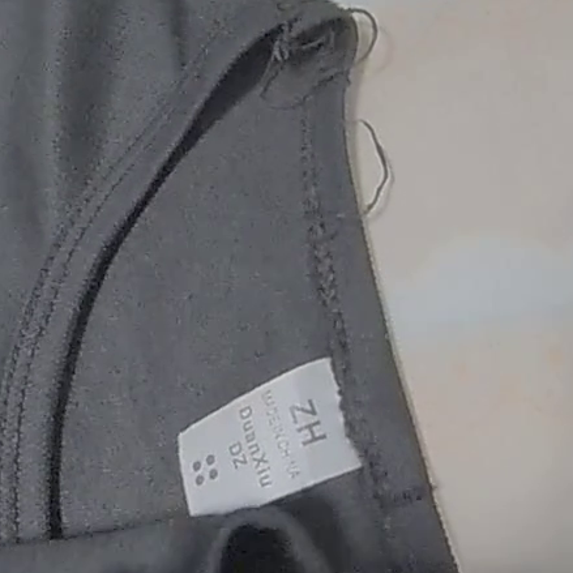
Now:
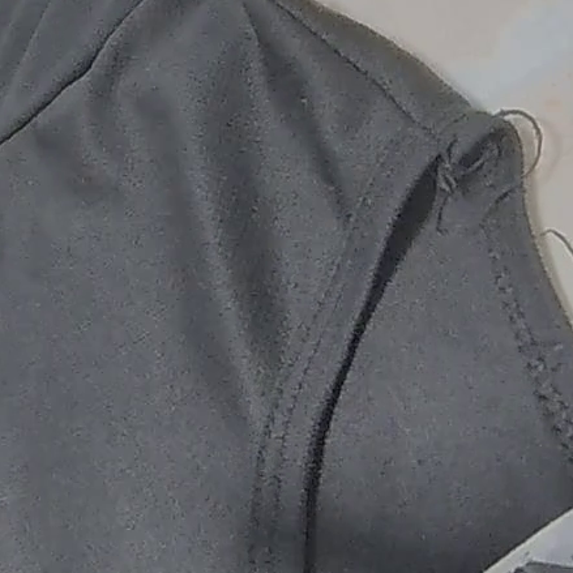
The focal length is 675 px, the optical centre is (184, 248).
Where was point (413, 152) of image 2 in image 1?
[258, 18]
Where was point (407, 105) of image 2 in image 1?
out of view
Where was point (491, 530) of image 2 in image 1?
[240, 368]
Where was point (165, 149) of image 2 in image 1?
out of view
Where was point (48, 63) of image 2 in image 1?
out of view
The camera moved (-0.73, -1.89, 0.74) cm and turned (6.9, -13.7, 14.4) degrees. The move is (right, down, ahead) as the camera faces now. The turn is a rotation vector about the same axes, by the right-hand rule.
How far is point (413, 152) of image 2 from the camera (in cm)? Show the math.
In image 1: (258, 18)
Lens distortion: too large to triangulate
Depth by eye ≈ 12.9 cm
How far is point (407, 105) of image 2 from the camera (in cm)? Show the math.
In image 1: out of view, so can't triangulate
Depth by eye ≈ 13.3 cm
